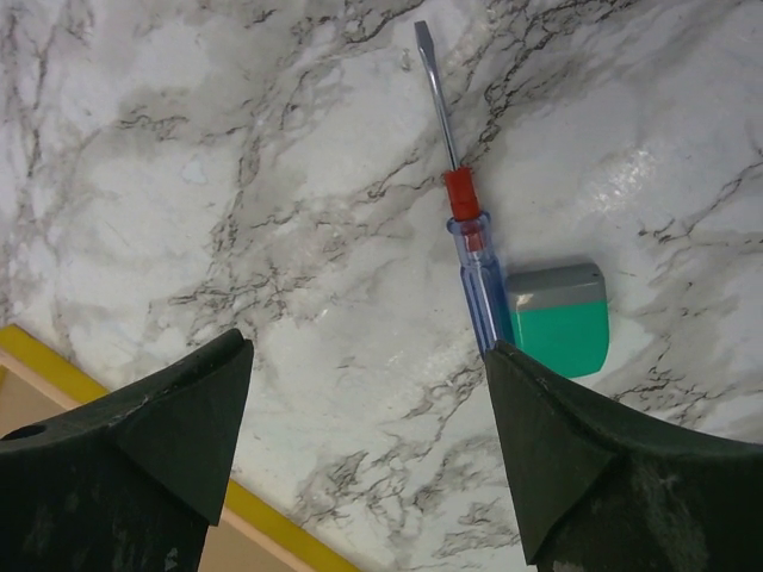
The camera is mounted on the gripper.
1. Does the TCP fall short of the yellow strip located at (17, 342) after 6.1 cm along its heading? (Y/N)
Y
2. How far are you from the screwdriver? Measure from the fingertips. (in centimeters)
~9.2 cm
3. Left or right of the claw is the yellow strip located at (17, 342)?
left
